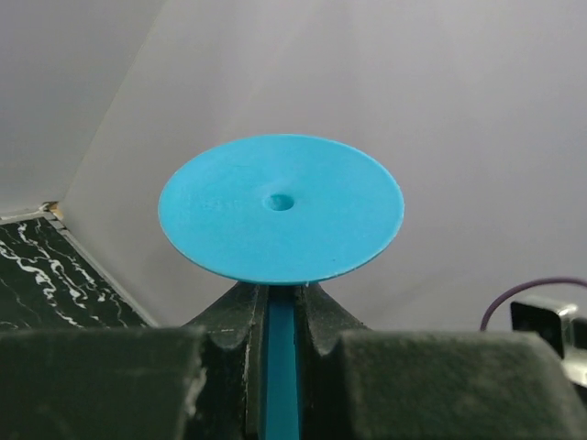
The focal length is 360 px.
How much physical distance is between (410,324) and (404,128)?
30.8 centimetres

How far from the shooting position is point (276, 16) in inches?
21.58

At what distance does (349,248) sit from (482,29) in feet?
1.632

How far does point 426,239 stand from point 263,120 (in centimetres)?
31.8

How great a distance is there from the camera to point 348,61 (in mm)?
519

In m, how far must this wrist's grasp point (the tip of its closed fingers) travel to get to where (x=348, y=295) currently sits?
0.474

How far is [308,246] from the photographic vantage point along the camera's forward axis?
0.318 ft

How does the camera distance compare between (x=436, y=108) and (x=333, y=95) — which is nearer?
(x=436, y=108)

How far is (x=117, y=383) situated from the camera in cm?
3.0

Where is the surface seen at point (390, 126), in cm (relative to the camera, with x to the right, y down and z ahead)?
(14.9, -13.8, 51.7)

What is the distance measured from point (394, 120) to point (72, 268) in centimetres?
64.8

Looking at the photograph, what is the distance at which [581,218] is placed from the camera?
1.540 ft

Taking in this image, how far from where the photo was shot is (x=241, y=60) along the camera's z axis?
1.914ft

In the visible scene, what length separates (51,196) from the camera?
780 millimetres

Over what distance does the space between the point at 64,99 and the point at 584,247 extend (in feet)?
2.787

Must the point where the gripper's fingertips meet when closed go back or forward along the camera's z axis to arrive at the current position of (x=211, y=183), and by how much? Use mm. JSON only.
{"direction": "back", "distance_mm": 32}

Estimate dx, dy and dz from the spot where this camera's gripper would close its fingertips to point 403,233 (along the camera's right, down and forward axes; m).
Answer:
(0.178, -0.002, 0.396)

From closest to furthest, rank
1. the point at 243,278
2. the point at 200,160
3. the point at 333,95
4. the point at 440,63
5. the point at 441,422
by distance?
1. the point at 441,422
2. the point at 243,278
3. the point at 200,160
4. the point at 440,63
5. the point at 333,95

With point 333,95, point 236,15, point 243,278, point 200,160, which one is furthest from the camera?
point 236,15

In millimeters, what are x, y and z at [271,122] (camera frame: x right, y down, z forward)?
(-26, -162, 582)

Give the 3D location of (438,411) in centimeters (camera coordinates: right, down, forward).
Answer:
(1.2, 1.5, 2.9)

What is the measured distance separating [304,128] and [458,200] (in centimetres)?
25.2

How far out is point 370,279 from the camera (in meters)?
0.581

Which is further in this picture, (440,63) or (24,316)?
(24,316)

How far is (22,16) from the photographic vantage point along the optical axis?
0.493 meters

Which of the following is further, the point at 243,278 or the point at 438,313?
the point at 438,313

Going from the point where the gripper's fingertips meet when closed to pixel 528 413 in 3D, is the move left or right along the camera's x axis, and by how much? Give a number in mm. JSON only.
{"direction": "right", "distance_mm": 21}
